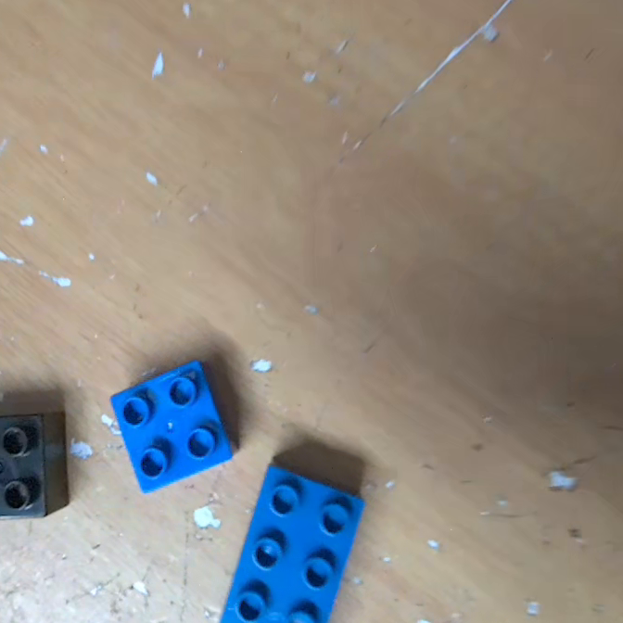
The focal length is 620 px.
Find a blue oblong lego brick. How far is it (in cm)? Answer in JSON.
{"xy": [288, 573], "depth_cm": 19.2}
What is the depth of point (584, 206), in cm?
20.2
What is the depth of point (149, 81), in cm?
22.2
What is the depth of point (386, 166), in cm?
21.1
